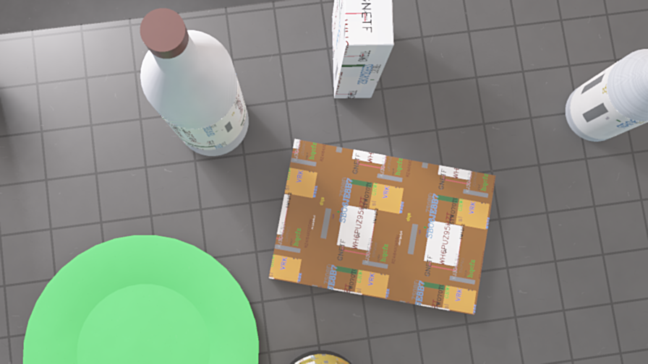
I'd like the distance from the camera to the box at (360, 45). No need to be exact. Answer in a sentence.
The camera is separated from the box at (360, 45) by 62 cm.
Distance of the book at (383, 227) from the lens? No need to be exact. Answer in a sentence.
The book at (383, 227) appears at a camera distance of 77 cm.
Is the bottle at (192, 84) less than 95 cm away from where the picture was taken?
Yes
Distance from the book at (383, 227) to the bottle at (192, 84)? No need to be exact. Answer in a sentence.
The segment joining the bottle at (192, 84) and the book at (383, 227) has a length of 28 cm.
How far apart are pixel (465, 236) and the box at (360, 45) in real space, point to point? No need to be exact. Answer in a sentence.
Measured point to point, pixel (465, 236) and the box at (360, 45) are 26 cm apart.
I need to know: is pixel (152, 67) over 140 cm from the camera?
No
Looking at this photo, what's the depth of pixel (631, 132)? No need to be exact. Answer in a sentence.
The distance from the camera to pixel (631, 132) is 81 cm.
